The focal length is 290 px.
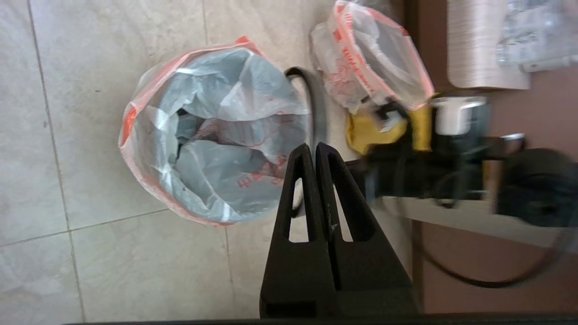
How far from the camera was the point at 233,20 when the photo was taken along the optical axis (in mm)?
719

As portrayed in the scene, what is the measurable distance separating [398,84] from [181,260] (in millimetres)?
678

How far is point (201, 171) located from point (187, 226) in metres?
0.278

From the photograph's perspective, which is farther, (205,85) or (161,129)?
(205,85)

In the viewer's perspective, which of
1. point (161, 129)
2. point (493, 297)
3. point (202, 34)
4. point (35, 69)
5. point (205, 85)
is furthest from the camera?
point (493, 297)

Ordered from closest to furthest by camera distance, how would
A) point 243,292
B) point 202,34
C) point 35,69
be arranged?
point 35,69
point 202,34
point 243,292

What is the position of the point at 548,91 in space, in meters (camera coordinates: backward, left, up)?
(-0.859, -0.767, 0.220)

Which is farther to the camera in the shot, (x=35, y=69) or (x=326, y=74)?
(x=326, y=74)

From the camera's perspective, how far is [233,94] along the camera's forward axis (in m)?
0.419

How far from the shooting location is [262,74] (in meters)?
0.432

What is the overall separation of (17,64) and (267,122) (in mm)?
427

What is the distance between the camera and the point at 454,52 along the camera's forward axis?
690mm

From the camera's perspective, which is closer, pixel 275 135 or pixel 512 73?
pixel 275 135

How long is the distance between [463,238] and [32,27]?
1.342 metres

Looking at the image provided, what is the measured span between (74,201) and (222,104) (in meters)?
0.357

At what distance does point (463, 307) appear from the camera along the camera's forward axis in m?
1.111

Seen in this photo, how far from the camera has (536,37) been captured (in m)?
0.665

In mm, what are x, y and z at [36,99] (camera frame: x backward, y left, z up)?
(-499, 435, 115)

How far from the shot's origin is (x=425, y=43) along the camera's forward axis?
1098 millimetres

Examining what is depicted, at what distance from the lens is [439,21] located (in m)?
1.048

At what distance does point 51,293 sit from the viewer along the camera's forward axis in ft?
1.714

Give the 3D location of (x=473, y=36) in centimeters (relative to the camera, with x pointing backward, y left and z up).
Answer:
(-65.8, -41.7, 29.5)

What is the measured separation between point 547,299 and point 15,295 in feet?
4.432
